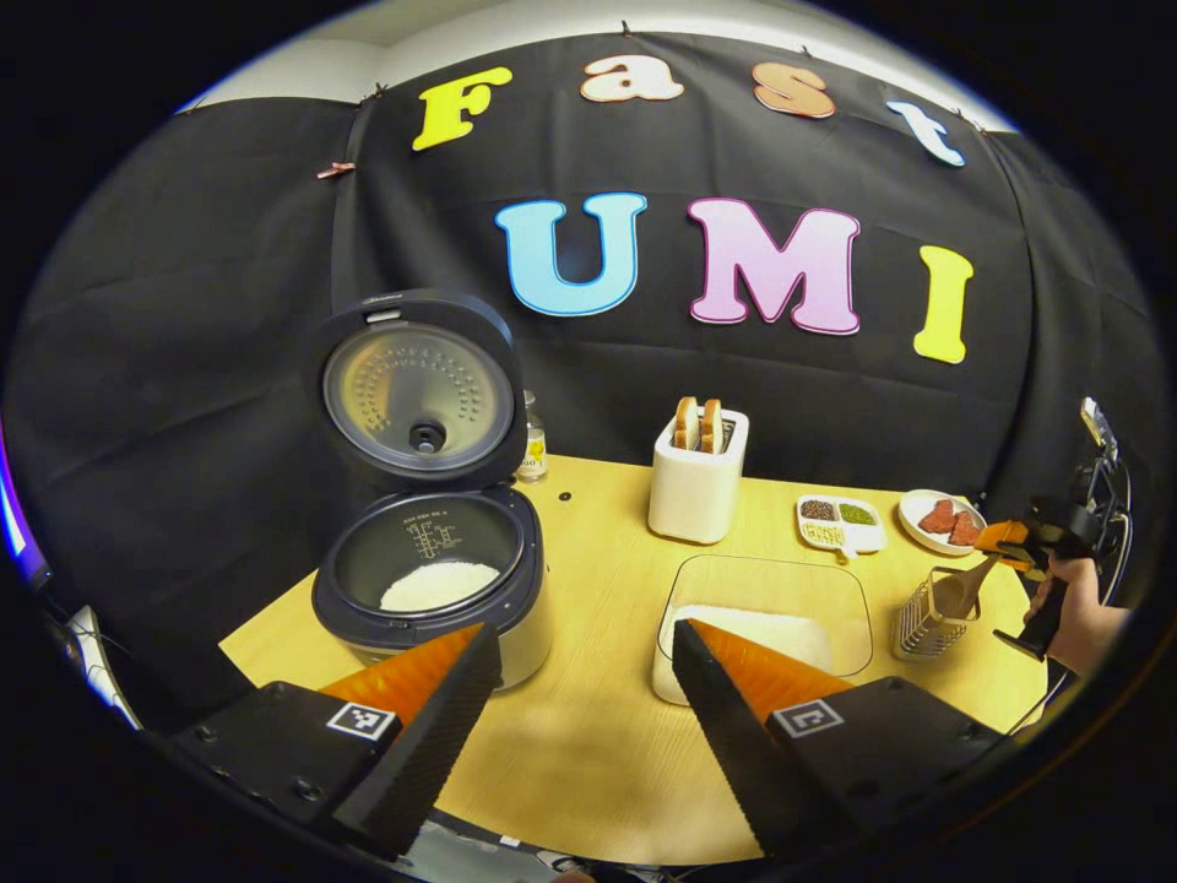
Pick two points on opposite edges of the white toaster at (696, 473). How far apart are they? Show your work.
Actual size ≈ 12.6 cm
Endpoints: (652, 465), (740, 481)
Size in the image = √((740 − 652)² + (481 − 465)²) = 89 px
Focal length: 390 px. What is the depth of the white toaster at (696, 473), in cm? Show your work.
Distance = focal length × actual size / size in the image = 390 × 12.6 / 89 = 55.2 cm
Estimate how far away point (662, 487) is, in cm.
54.7
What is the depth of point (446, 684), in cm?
9.0
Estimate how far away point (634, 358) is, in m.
0.78
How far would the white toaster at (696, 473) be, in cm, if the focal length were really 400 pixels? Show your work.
Distance = focal length × actual size / size in the image = 400 × 12.6 / 89 = 56.6 cm
